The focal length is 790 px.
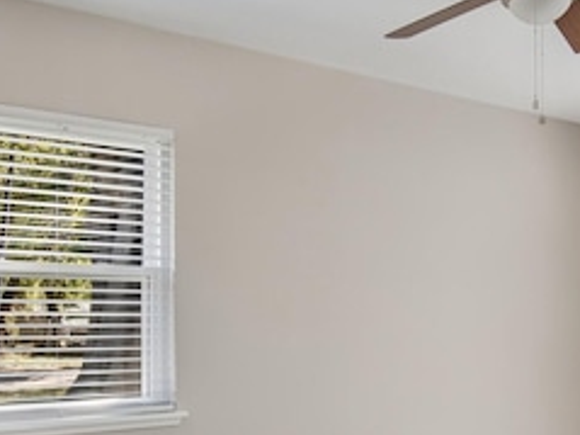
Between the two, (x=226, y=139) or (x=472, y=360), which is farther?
(x=472, y=360)

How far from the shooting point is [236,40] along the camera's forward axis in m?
3.64

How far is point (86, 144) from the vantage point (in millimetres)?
3334

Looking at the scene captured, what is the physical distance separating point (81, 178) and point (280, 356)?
46.3 inches

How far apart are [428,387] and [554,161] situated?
65.6 inches

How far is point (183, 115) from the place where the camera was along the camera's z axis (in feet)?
11.7

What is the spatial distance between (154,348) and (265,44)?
1442 millimetres

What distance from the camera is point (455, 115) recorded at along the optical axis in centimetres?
439

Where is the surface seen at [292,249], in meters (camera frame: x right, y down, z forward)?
(0.02, 0.16, 3.76)

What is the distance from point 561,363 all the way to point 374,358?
4.71 feet

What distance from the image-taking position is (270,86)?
3794 millimetres

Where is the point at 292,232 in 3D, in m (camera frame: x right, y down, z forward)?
(0.02, 0.08, 3.77)

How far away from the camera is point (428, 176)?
4254mm

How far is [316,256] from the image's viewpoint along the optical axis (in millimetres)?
3831

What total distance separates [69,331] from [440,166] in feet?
7.02

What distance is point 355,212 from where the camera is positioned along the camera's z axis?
3977 millimetres

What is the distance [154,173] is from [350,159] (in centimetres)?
102

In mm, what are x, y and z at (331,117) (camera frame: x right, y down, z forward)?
(217, -477, 3954)

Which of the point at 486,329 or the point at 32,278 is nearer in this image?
the point at 32,278

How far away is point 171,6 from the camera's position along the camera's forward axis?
10.8ft

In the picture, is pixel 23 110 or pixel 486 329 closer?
pixel 23 110
